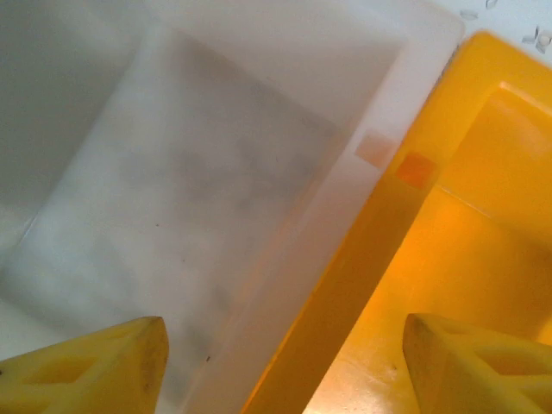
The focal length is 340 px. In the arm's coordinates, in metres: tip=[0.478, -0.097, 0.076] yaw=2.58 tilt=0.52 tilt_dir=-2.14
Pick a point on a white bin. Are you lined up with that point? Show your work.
White bin: at (199, 172)
Spot straight below the gripper: (285, 330)
Offset right in the picture ≈ -0.038 m
Offset up in the picture ≈ 0.055 m
Picture right, in the arm's axes = (cos(yaw), sin(yaw)) = (cos(2.58), sin(2.58)) = (-0.846, 0.533)
Picture up, in the arm's axes = (-sin(yaw), cos(yaw)) = (-0.533, -0.846)
Move = offset right × picture right + offset up × picture up = -0.038 × (-0.846, 0.533) + 0.055 × (-0.533, -0.846) = (0.003, -0.067) m
Target = tip + move = (0.478, -0.097) + (0.003, -0.067) = (0.481, -0.164) m
Distance to move = √(0.003² + (-0.067)²) = 0.067 m
Lined up (within 0.02 m)? 0.067 ≥ 0.02, so no
